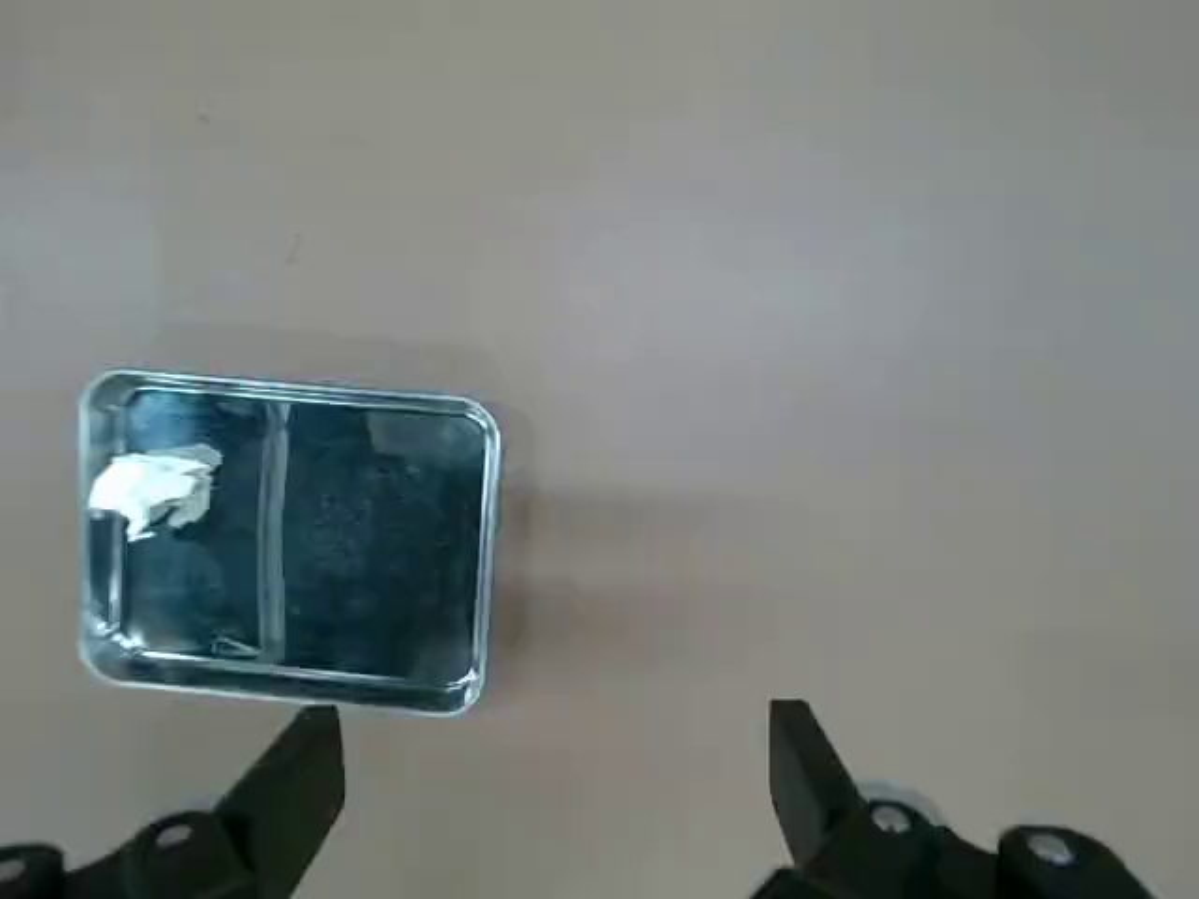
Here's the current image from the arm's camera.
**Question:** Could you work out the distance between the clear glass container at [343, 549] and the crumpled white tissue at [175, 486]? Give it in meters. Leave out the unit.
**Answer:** 0.116

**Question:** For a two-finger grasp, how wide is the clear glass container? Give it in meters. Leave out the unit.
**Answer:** 0.270

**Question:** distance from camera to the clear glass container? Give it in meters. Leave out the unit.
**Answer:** 0.463

